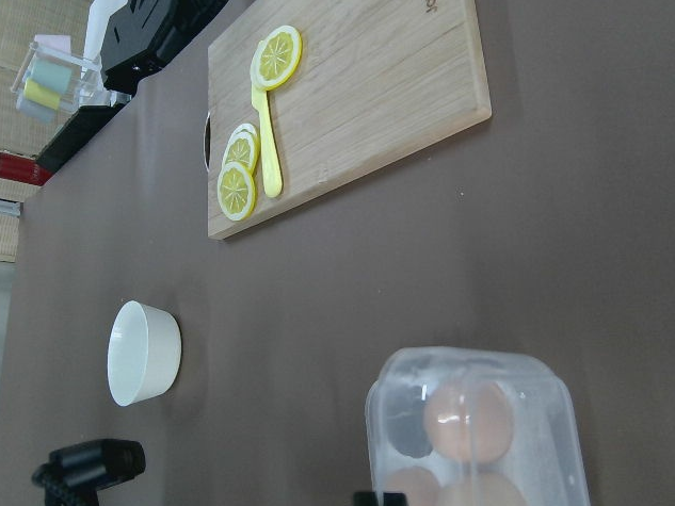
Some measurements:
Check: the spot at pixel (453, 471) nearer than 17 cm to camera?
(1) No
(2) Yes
(1)
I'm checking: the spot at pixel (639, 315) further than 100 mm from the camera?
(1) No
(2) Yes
(2)
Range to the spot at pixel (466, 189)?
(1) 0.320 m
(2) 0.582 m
(1)
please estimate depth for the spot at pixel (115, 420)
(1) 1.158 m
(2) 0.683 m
(2)
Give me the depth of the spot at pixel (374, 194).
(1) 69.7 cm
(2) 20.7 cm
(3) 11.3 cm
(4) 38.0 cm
(4)
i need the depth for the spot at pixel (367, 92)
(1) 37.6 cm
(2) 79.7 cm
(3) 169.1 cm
(1)
